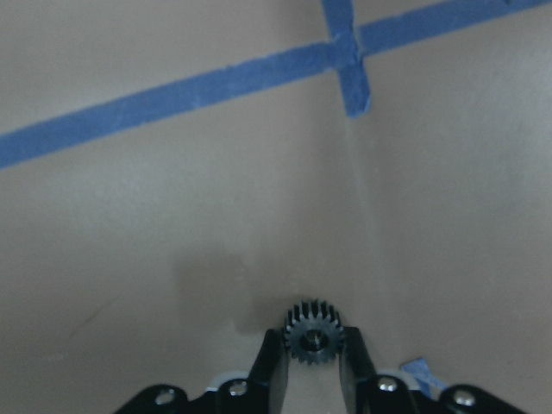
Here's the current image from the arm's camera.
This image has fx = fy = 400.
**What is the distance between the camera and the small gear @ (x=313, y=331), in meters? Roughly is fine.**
roughly 0.15 m

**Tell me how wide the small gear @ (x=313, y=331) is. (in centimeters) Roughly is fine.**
roughly 2 cm

